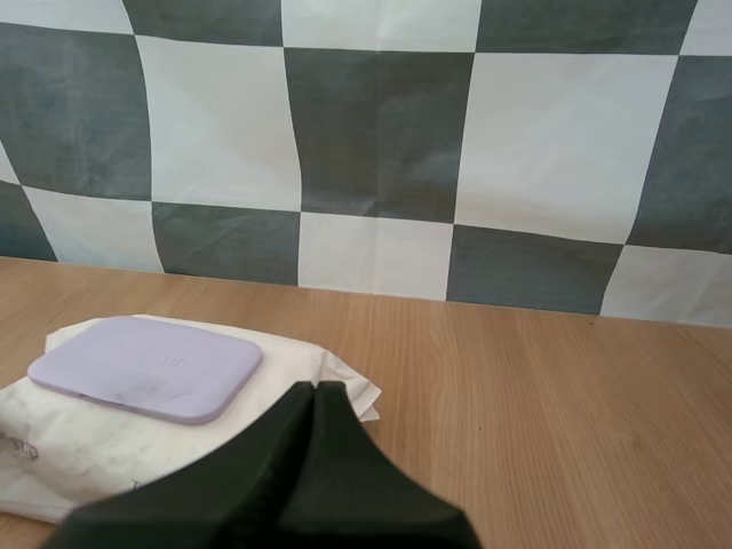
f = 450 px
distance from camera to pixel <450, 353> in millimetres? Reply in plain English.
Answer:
It's about 383 millimetres away.
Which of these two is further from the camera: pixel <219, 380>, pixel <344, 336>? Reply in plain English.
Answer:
Looks like pixel <344, 336>.
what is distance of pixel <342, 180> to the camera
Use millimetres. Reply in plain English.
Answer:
Depth: 431 millimetres.
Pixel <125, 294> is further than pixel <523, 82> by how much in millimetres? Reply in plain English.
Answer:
84 millimetres.
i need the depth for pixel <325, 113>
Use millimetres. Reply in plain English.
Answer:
About 394 millimetres from the camera.
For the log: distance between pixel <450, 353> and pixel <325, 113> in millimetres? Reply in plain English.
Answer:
Roughly 239 millimetres.
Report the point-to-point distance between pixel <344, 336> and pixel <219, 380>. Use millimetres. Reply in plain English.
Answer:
roughly 180 millimetres
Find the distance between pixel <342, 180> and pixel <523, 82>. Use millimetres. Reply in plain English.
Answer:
Close to 180 millimetres.
